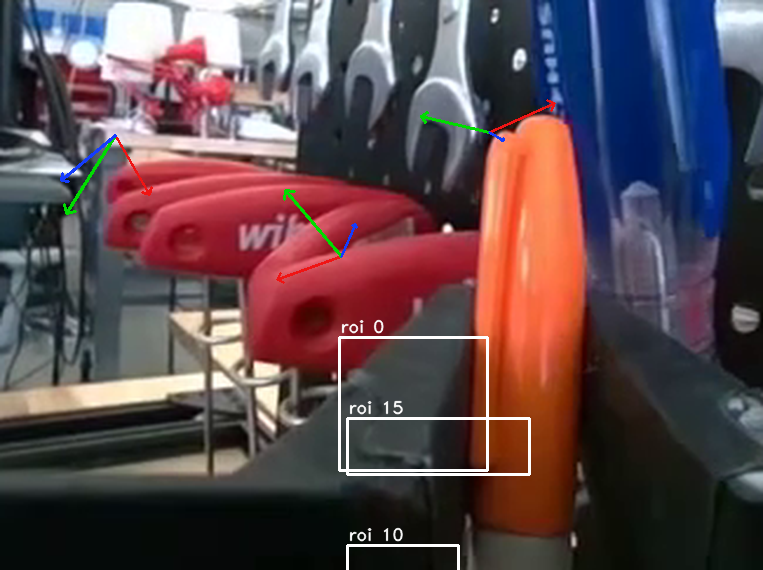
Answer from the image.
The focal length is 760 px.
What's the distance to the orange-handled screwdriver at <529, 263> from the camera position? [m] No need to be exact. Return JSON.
{"result_m": 0.09}
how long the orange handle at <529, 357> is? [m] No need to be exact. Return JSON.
{"result_m": 0.05}
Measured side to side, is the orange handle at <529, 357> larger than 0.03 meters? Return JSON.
{"result": false}
